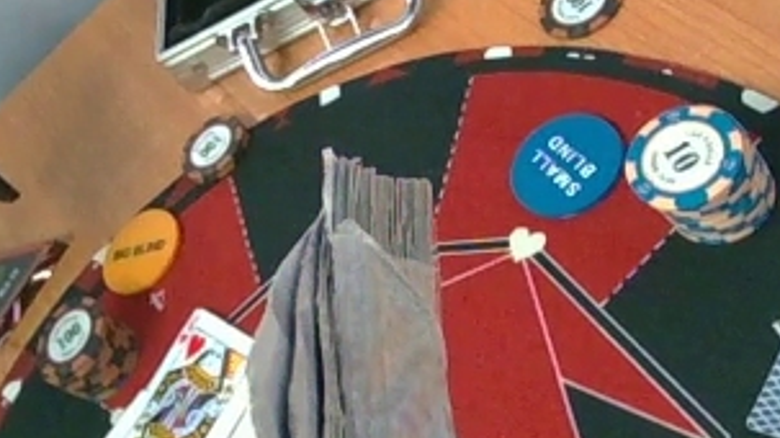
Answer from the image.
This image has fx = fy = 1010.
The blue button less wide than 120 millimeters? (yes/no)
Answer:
yes
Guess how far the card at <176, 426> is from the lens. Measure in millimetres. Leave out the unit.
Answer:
449
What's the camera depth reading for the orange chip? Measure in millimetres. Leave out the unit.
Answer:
524
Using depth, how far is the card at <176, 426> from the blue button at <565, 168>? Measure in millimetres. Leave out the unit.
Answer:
206
